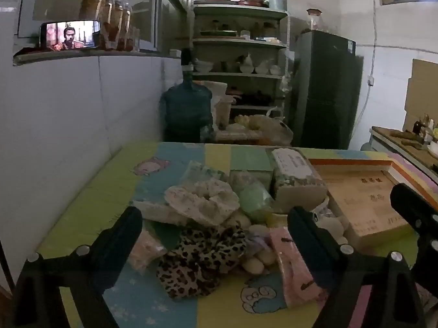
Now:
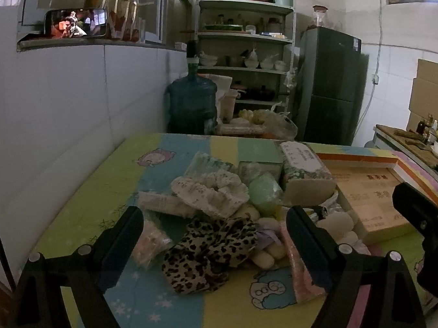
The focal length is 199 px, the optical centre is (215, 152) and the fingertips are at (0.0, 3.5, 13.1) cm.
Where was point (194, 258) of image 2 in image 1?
[187, 265]
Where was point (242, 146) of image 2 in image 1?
[234, 154]
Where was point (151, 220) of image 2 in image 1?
[146, 228]
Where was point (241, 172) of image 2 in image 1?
[233, 180]
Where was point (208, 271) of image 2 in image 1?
[199, 277]
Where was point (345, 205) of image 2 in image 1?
[336, 210]
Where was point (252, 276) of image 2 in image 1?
[244, 281]
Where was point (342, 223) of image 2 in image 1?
[332, 229]
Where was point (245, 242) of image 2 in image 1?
[234, 249]
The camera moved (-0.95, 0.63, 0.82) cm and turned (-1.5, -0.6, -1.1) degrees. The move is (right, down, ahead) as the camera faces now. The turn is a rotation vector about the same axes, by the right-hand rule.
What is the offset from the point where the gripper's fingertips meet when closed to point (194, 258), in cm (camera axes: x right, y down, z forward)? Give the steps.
In image 1: (187, 265)
Lens distortion: too large to triangulate
Depth by eye ≈ 18.0 cm
Right of the camera ≈ -2.1 cm
Down from the camera ≈ 10.7 cm
Offset = (right, down, depth) − fingertips = (-2.1, 10.7, 18.0) − (0.0, 3.5, 13.1) = (-2.1, 7.2, 4.9) cm
Between the fingers? no
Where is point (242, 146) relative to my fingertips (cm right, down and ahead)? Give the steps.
In image 1: (234, 154)
Lens distortion: small
With the camera's turn undone = (234, 154) rotated by (1.5, 0.6, 1.1) degrees = (236, 149)
Shift in x = 236 − 242 = -6 px, too small to triangulate
Depth by eye ≈ 32.6 cm
Right of the camera = (x − centre x) × depth / focal length = (242 − 215) × 32.6 / 199 = 4.4 cm
Down from the camera = (y − centre y) × depth / focal length = (146 − 152) × 32.6 / 199 = -1.0 cm
Offset = (right, down, depth) − fingertips = (4.4, -1.0, 32.6) − (0.0, 3.5, 13.1) = (4.4, -4.5, 19.5) cm
Between the fingers? no
